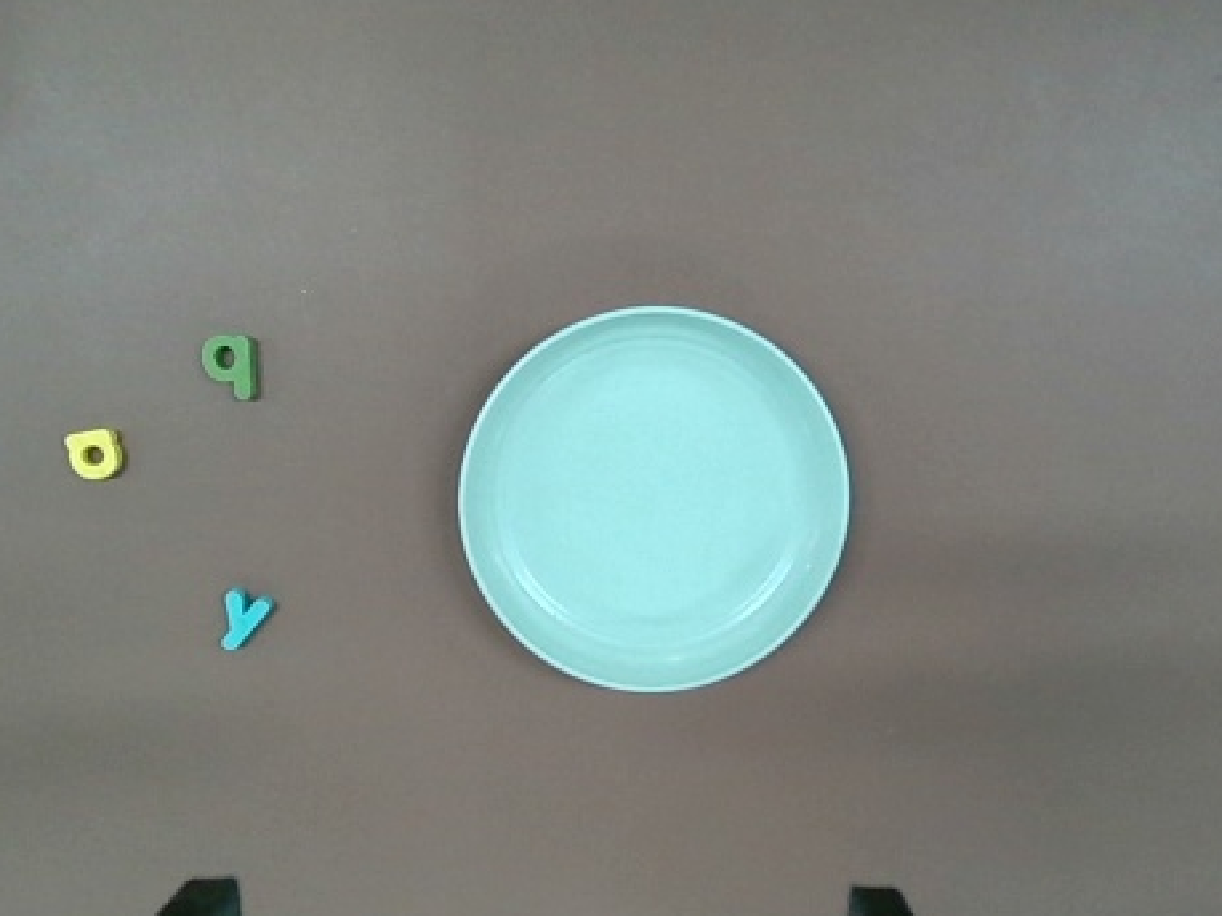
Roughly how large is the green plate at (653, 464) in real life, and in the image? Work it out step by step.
True size ≈ 19.7 cm
Edge pixels: (461, 499), (847, 499)
Size in pixels = 847 - 461 = 386 px
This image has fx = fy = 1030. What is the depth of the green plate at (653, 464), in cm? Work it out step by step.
Distance from the camera = focal length · true size / size in pixels = 1030 · 19.7 / 386 = 52.6 cm
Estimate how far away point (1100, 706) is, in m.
0.581
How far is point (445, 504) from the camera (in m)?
0.547
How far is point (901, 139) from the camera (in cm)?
51.6
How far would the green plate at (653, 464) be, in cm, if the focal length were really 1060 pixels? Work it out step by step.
Distance from the camera = focal length · true size / size in pixels = 1060 · 19.7 / 386 = 54.1 cm
